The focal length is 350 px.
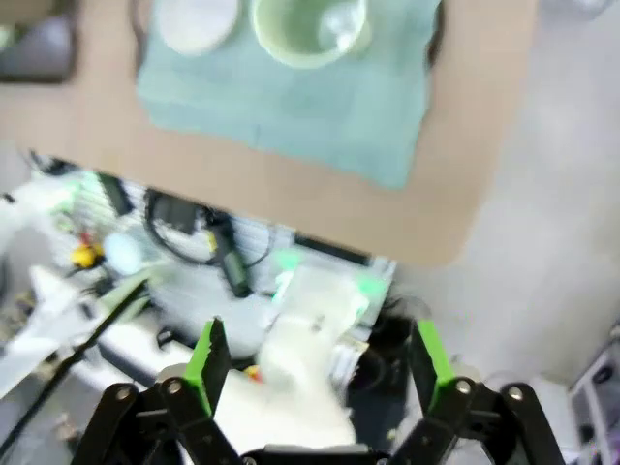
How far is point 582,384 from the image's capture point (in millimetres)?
1439

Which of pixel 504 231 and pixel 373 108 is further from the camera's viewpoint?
pixel 504 231

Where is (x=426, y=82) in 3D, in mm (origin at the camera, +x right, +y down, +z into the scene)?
(120, -168, 337)

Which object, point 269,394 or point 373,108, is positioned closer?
point 373,108

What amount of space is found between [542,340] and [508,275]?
46.5cm

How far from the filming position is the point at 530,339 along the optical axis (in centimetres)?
146.4

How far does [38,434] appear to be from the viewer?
1.918 metres

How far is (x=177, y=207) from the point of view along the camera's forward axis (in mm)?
714

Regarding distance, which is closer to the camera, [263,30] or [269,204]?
[263,30]

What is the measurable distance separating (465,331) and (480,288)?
26.3 cm

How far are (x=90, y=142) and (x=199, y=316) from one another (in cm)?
52.6

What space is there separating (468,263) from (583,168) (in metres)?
0.641

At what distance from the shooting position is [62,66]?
0.477 meters

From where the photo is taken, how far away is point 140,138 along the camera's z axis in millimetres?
506

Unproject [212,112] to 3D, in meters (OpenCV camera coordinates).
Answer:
(-0.135, -0.170, 0.433)

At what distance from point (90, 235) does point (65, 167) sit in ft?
0.697

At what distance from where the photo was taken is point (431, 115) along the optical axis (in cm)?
38.1

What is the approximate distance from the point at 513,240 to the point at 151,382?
1469 mm

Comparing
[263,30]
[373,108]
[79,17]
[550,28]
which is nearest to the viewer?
[263,30]

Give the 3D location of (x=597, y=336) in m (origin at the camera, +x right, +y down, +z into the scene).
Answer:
(1.452, 0.493, 1.337)

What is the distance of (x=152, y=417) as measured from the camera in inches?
3.49

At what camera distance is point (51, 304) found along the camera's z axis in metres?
1.000

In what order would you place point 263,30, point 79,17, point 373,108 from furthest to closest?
1. point 79,17
2. point 373,108
3. point 263,30
